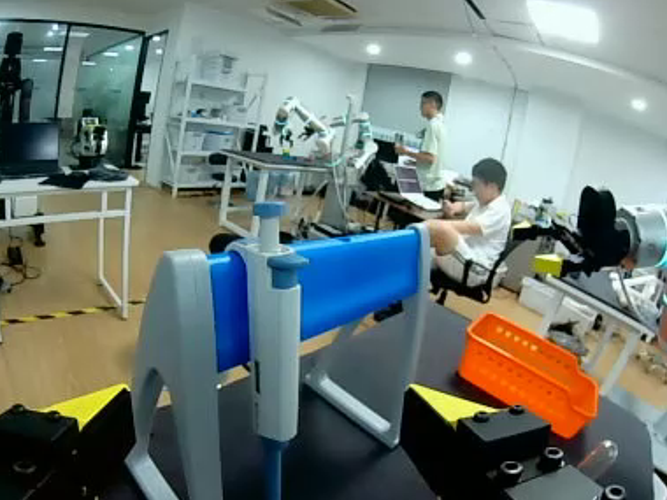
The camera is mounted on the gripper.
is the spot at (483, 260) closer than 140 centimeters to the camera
no
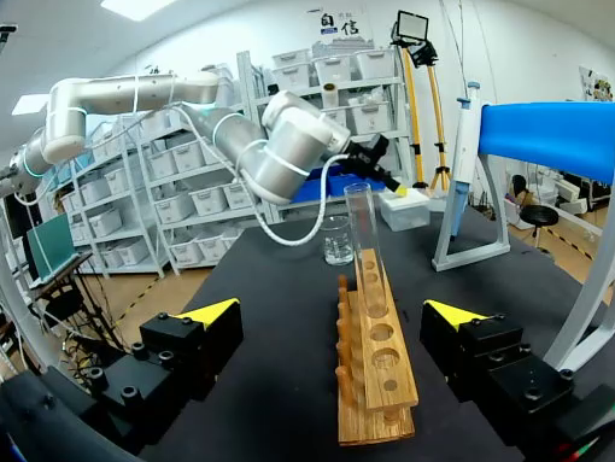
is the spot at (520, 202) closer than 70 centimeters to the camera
no
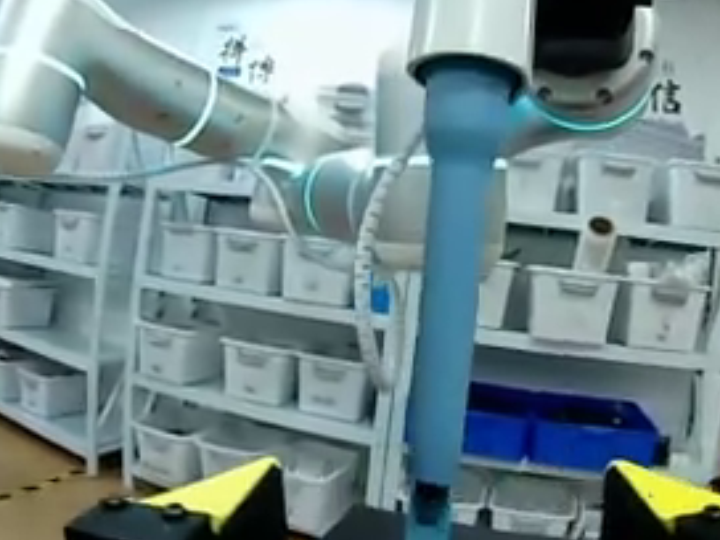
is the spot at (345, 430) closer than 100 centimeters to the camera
no
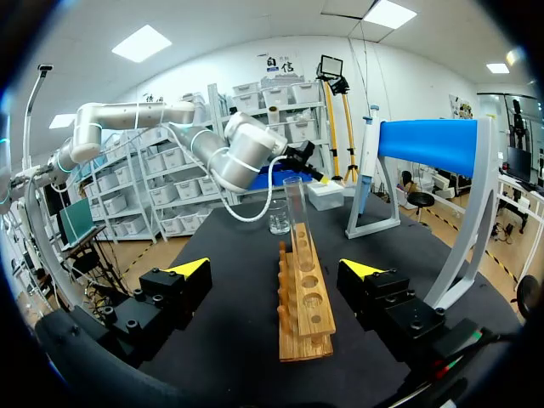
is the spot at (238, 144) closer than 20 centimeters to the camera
no
